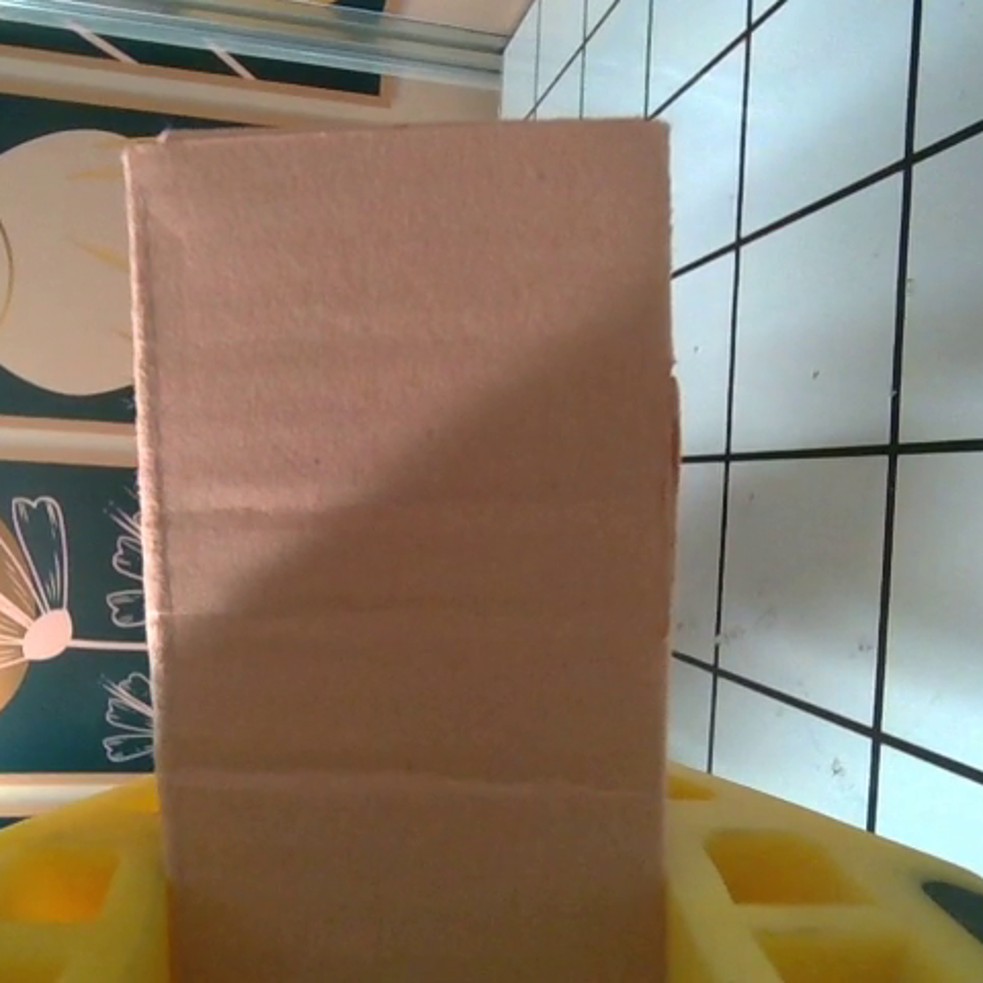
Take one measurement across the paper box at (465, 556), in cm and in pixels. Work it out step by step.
Physical size ≈ 4.1 cm
Opposite edges: (145, 568), (669, 550)
Size in pixels = √((669 - 145)² + (568 - 550)²) = 524 px
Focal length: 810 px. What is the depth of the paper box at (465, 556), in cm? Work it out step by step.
Depth = focal length × physical size / size in pixels = 810 × 4.1 / 524 = 6.3 cm
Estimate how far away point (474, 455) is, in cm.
6.3
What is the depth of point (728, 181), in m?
0.388
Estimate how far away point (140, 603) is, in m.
0.806
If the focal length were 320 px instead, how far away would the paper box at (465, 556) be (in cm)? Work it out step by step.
Depth = focal length × physical size / size in pixels = 320 × 4.1 / 524 = 2.5 cm
